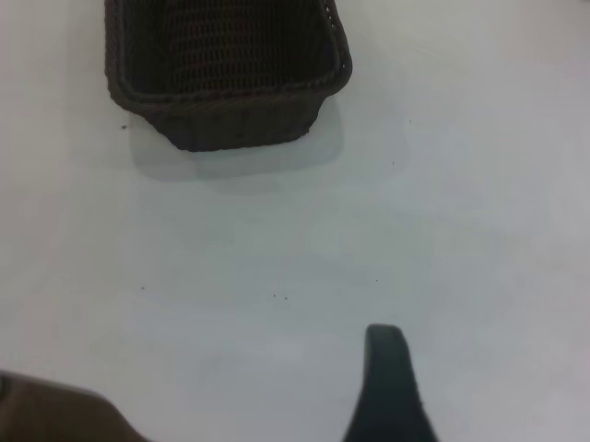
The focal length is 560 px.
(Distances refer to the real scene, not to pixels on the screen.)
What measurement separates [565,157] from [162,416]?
0.44m

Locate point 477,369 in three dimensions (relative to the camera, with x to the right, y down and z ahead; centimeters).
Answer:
(14.6, 11.2, 44.0)

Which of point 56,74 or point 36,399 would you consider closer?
point 36,399

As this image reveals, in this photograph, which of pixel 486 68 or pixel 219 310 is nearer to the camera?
pixel 219 310

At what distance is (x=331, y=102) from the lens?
574 mm

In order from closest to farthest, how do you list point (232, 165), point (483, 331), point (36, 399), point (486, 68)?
point (36, 399) → point (483, 331) → point (232, 165) → point (486, 68)

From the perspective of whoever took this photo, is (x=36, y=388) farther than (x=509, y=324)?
No

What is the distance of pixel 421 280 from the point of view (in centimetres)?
47.7

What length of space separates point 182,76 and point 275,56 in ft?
0.32

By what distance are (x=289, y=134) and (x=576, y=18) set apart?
1.306 ft

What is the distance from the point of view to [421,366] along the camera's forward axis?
0.44 meters

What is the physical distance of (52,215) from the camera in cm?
48.9

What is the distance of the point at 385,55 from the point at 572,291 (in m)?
0.31

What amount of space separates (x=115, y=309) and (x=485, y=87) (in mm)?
431

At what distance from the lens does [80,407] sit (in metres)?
0.41

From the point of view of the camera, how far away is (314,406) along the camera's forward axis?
0.42m

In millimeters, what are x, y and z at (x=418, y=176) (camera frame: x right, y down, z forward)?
(122, -47, 532)

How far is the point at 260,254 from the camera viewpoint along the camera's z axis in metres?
0.48

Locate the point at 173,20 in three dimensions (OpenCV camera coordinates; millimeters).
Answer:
(-124, -219, 601)

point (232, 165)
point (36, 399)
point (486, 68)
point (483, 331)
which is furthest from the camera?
point (486, 68)

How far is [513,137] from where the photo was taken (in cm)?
56.2

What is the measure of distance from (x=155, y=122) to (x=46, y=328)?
182mm

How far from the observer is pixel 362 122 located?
0.56 meters
